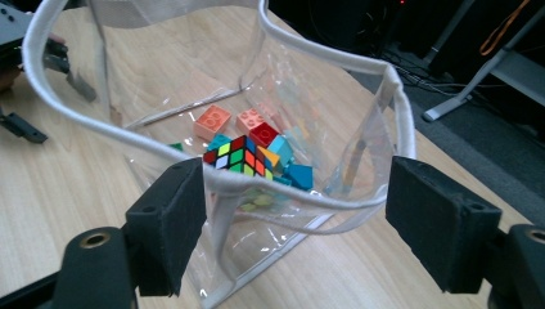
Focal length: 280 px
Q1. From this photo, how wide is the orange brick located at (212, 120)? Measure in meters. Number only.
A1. 0.054

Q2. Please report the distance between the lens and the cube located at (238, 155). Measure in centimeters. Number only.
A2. 28.1

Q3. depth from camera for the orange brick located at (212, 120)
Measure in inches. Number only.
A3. 14.7

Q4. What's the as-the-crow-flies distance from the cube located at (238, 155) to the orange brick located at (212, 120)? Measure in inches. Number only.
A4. 4.4

